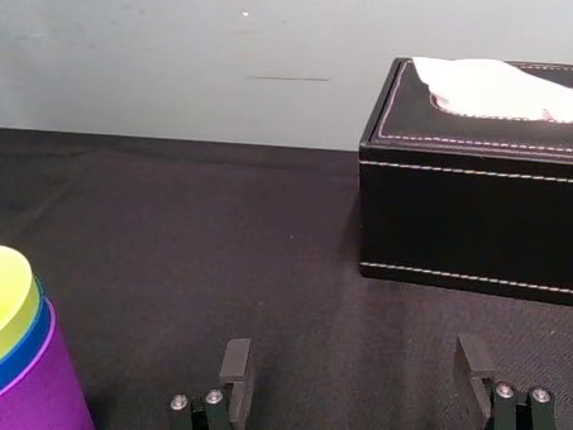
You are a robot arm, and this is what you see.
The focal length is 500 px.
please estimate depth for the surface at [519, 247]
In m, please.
0.261

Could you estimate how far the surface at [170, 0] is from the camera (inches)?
26.7

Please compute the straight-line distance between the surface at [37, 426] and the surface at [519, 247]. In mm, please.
236

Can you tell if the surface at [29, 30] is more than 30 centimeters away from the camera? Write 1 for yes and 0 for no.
1

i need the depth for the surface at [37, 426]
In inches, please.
7.6

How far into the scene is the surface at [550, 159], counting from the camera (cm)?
22.7

